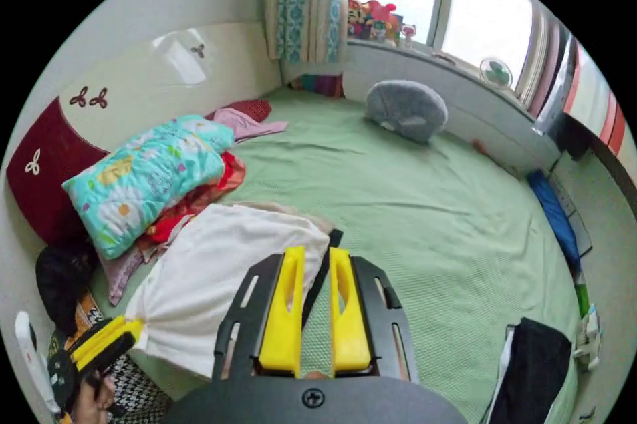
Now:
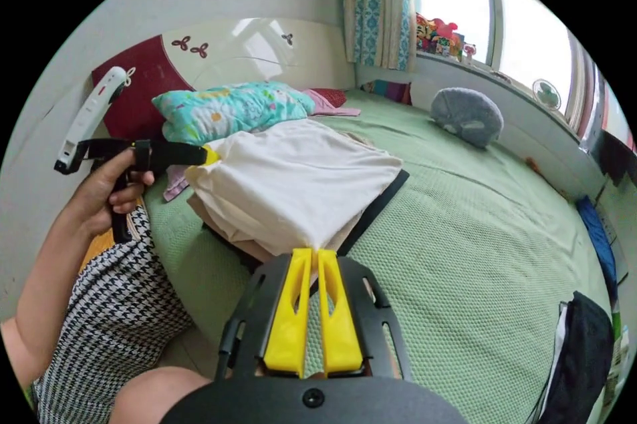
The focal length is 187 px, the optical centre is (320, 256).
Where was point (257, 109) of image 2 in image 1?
[165, 178]
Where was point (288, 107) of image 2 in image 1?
[200, 160]
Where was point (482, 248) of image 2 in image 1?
[422, 301]
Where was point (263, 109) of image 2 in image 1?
[172, 175]
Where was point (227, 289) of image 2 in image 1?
hidden
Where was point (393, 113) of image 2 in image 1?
[324, 116]
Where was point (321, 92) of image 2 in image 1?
[242, 107]
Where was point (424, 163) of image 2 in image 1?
[360, 200]
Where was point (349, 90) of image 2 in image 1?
[275, 91]
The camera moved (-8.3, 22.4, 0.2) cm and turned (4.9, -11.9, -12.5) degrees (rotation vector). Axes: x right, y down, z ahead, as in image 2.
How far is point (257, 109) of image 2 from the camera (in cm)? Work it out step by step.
Same point in image 1: (165, 178)
Lens distortion: too large to triangulate
Estimated depth ≈ 48.5 cm
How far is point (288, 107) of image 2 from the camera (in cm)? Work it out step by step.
Same point in image 1: (200, 160)
Lens distortion: too large to triangulate
Estimated depth ≈ 54.9 cm
